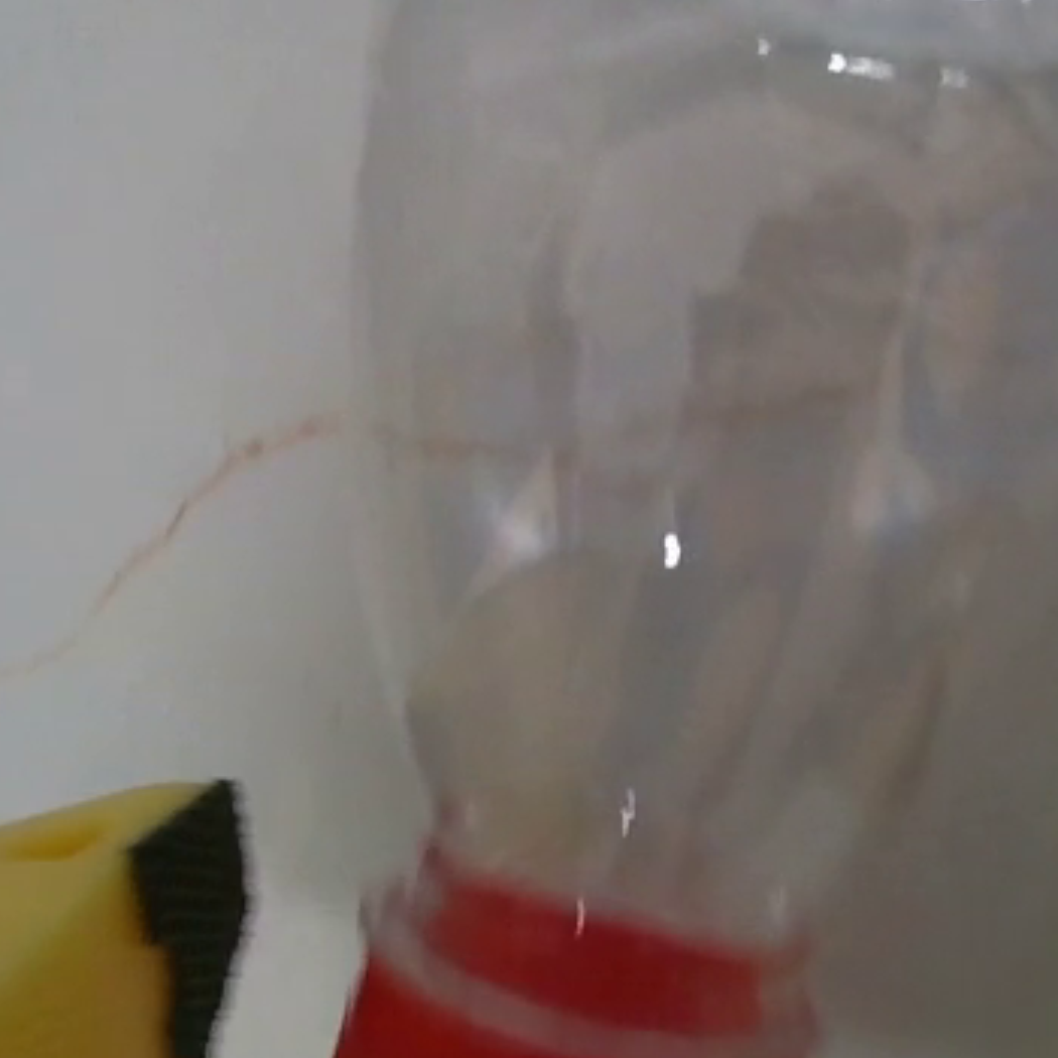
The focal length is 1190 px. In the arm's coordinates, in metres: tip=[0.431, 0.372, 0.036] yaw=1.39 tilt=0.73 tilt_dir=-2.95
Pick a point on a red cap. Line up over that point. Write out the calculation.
Red cap: pixel (521, 1023)
Spot straight below the gripper: (670, 850)
Error right in the image ≈ -0.001 m
Error up in the image ≈ -0.006 m
Image right, in the arm's axes = (cos(yaw), sin(yaw)) = (cos(1.39), sin(1.39)) = (0.180, 0.984)
Image up, in the arm's axes = (-sin(yaw), cos(yaw)) = (-0.984, 0.180)
Move = error right × image right + error up × image up = -0.001 × (0.180, 0.984) + (-0.006) × (-0.984, 0.180) = (0.006, -0.002) m
New position = tip + move = (0.431, 0.372) + (0.006, -0.002) = (0.437, 0.370) m
Distance to move = √(0.006² + (-0.002)²) = 0.006 m
Already lined up (within 0.02 m)? 0.006 < 0.02, so yes
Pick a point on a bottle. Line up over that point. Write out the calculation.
Bottle: pixel (856, 64)
Spot straight below the gripper: (670, 850)
Error right in the image ≈ 0.015 m
Error up in the image ≈ 0.073 m
Image right, in the arm's axes = (cos(yaw), sin(yaw)) = (cos(1.39), sin(1.39)) = (0.180, 0.984)
Image up, in the arm's axes = (-sin(yaw), cos(yaw)) = (-0.984, 0.180)
Move = error right × image right + error up × image up = 0.015 × (0.180, 0.984) + 0.073 × (-0.984, 0.180) = (-0.069, 0.028) m
New position = tip + move = (0.431, 0.372) + (-0.069, 0.028) = (0.362, 0.400) m
Distance to move = √((-0.069)² + 0.028²) = 0.074 m
Already lined up (within 0.02 m)? 0.074 ≥ 0.02, so no
